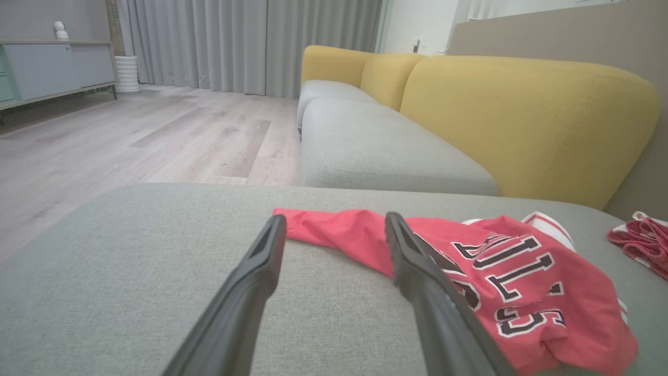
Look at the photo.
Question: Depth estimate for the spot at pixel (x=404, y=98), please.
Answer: 160.5 centimeters

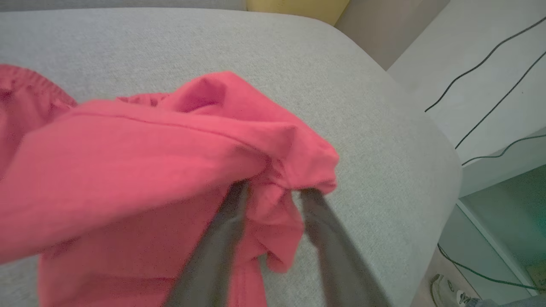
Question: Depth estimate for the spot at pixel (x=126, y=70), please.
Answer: 20.2 centimeters

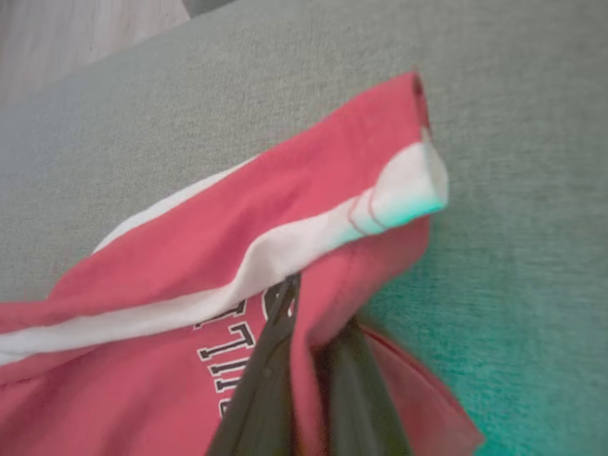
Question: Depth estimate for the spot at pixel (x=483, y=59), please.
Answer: 12.1 centimeters

